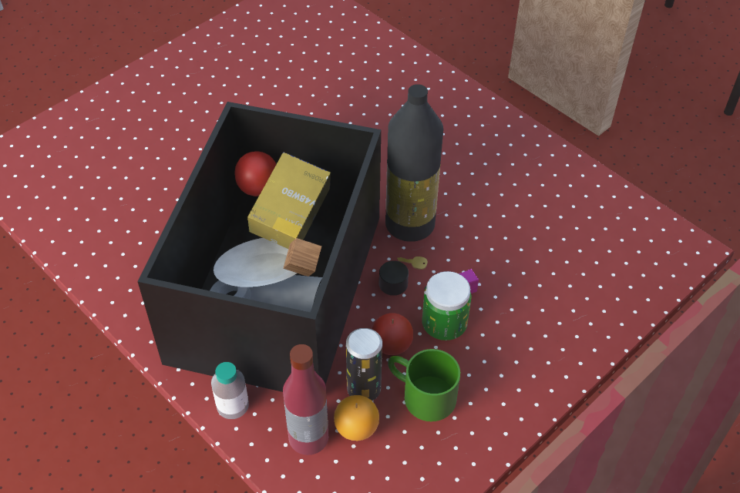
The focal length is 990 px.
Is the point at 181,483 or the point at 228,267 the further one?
the point at 181,483

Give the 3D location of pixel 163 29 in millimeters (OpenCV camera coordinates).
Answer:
(-690, -727, 3319)

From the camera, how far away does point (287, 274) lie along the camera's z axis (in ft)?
4.986

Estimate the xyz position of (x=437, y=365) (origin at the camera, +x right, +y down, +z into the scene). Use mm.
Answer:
(104, 183, 1523)

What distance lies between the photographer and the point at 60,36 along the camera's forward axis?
3.293 metres

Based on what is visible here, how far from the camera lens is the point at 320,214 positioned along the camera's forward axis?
1759mm

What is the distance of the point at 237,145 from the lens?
5.537ft

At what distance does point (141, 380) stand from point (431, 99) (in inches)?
41.94

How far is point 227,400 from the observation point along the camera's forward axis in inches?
57.59

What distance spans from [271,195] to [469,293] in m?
0.344

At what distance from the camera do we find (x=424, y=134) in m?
1.537

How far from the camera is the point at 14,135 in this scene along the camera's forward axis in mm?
1881

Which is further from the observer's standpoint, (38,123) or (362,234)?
(38,123)

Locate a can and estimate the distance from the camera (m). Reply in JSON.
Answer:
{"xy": [364, 363], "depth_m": 1.432}

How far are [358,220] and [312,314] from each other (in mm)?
238

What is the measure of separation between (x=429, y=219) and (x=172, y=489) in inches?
40.00

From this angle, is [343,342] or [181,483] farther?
[181,483]

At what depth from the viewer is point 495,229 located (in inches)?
68.67
